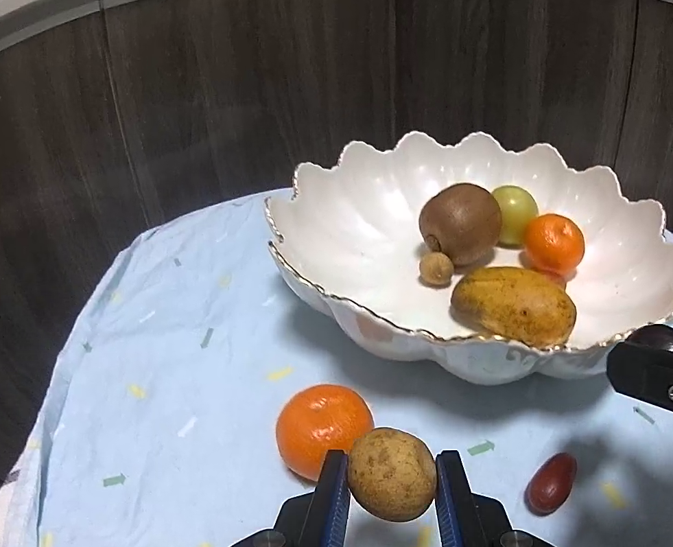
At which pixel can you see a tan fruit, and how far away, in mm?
[392, 473], 97 mm

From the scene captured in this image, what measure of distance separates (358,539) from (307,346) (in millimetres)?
126

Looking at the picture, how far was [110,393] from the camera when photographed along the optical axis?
0.769 ft

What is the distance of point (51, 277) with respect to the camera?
0.437 meters

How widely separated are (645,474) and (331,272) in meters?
0.230

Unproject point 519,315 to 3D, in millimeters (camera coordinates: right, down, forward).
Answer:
(100, 21, 216)

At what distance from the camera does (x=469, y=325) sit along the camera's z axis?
0.247m

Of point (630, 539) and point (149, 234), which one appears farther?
point (149, 234)

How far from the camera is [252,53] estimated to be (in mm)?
504

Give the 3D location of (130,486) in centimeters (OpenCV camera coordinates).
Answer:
(-11.2, 10.3, 18.0)

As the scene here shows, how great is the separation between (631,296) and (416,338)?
0.593ft

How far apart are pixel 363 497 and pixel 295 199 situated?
9.21 inches

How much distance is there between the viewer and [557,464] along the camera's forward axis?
15.7 centimetres

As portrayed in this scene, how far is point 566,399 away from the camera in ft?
0.666

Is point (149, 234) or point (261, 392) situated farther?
point (149, 234)

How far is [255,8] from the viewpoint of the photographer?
475 mm

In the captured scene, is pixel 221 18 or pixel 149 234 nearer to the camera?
pixel 149 234

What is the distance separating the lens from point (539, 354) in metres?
0.157
